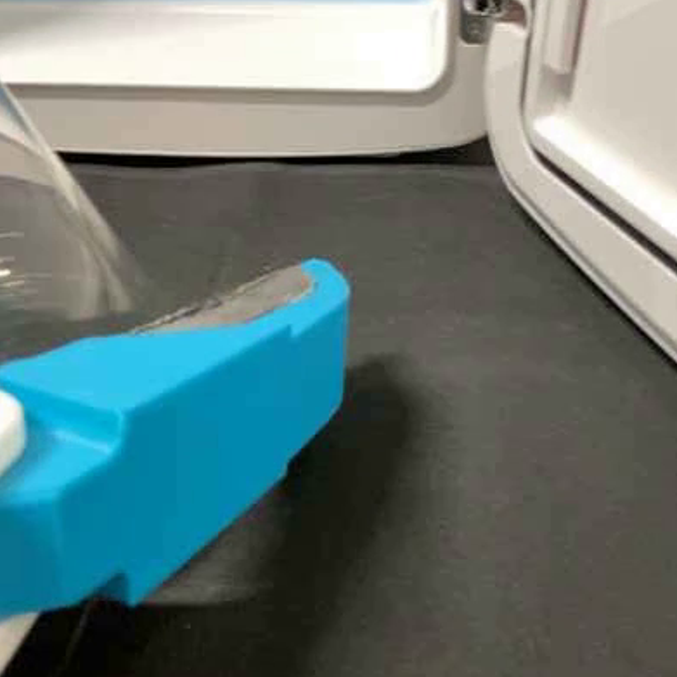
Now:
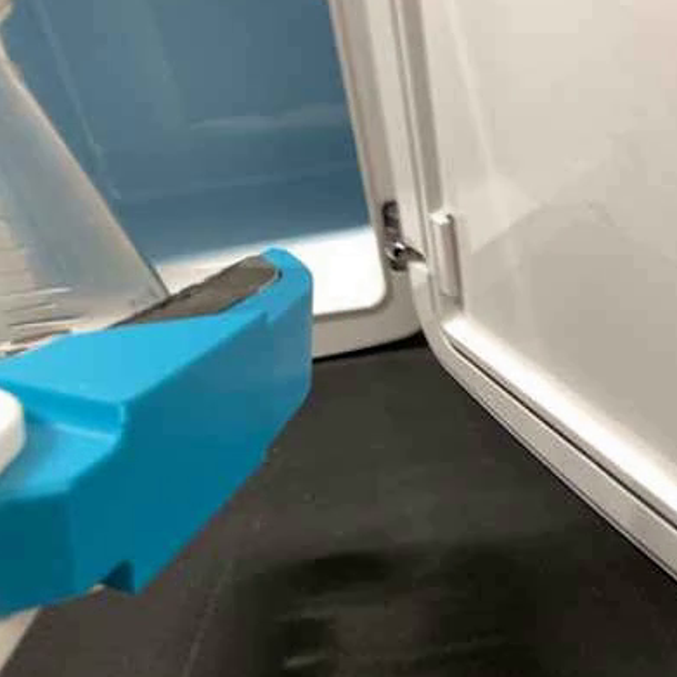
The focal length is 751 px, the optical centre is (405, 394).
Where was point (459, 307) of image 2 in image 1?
[565, 96]
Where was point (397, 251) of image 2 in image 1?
[481, 2]
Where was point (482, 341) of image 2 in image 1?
[594, 147]
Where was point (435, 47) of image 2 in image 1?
out of view
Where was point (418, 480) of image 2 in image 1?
[468, 339]
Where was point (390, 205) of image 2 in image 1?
out of view
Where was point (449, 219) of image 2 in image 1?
out of view
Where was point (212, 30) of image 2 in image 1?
out of view
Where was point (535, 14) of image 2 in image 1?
out of view
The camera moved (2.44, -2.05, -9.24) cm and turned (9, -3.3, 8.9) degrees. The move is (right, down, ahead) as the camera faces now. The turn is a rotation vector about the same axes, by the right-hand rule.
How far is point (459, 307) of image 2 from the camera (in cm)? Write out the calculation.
Match in image 1: (565, 96)
Lens distortion: small
Without the rotation = (565, 96) rotated by (-9, 3.3, -8.9) degrees = (564, 199)
Parallax in y = 199 - 307 = -108 px
Pixels from centre = 199 - 394 = -195 px
Depth = (focal length * move down - pixels from centre * move ahead) / parallax = (751 * (-2.05) - (-195) * (-9.24)) / (-108) = (-1539.55 - 1801.8) / (-108) = -3341.35 / (-108) = 30.9 cm
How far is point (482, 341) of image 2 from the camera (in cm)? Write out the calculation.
Match in image 1: (594, 147)
Lens distortion: small
Without the rotation = (594, 147) rotated by (-9, 3.3, -8.9) degrees = (601, 241)
Parallax in x = 601 - 482 = 119 px
Pixels from centre = 601 - 405 = 196 px
Depth = (focal length * move right - pixels from centre * move ahead) / parallax = (751 * 2.44 - 196 * (-9.24)) / 119 = (1832.44 - (-1811.04)) / 119 = 3643.48 / 119 = 30.6 cm
